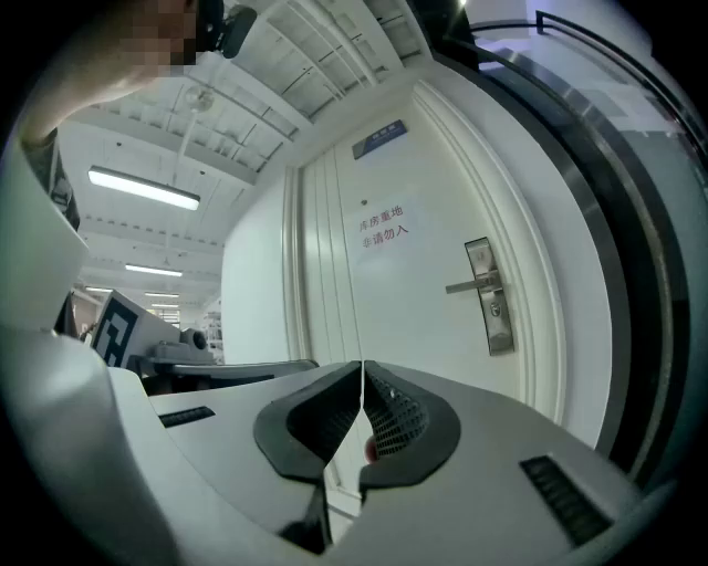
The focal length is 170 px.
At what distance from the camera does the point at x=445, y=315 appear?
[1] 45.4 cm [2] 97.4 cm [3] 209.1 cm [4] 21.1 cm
1
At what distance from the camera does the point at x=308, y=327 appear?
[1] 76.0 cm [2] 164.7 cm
1
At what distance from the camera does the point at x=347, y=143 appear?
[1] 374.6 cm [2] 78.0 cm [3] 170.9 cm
2
